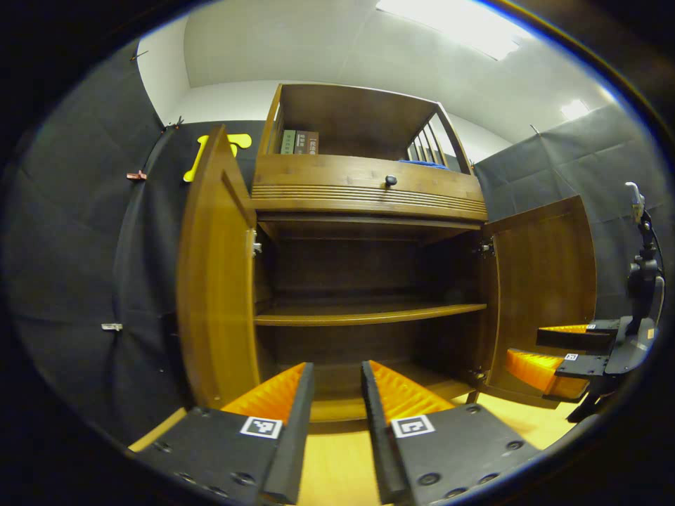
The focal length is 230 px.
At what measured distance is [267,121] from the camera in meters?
0.50

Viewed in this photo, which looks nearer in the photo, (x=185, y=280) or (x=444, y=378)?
(x=185, y=280)

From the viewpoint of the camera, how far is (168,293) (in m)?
0.71

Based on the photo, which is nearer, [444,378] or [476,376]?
[476,376]

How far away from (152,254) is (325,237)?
2.380 feet

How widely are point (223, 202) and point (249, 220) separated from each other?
139mm

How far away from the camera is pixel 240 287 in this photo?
0.29m

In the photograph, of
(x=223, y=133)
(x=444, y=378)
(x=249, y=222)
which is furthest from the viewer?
(x=444, y=378)

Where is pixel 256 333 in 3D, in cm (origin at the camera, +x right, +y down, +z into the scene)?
(-14.9, 16.9, 37.3)

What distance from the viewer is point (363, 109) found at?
0.69 meters

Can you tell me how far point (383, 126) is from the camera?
786 millimetres

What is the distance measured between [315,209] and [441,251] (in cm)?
48.1

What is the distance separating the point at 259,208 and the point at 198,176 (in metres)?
0.26

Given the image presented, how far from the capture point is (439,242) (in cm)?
69.9

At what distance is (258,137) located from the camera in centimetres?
94.7

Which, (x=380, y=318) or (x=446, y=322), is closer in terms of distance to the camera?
(x=380, y=318)

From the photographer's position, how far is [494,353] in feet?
1.30

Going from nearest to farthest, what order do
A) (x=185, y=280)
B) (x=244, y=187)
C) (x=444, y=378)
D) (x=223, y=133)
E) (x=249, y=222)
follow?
(x=185, y=280) < (x=223, y=133) < (x=244, y=187) < (x=249, y=222) < (x=444, y=378)

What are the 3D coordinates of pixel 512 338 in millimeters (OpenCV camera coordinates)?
(399, 217, 359)

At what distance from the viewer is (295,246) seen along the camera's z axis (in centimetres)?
76.4

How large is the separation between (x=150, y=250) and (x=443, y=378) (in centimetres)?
121.3

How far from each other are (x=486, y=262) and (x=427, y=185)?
0.861 feet

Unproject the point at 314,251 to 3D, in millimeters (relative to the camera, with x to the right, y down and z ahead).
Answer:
(-79, -7, 771)
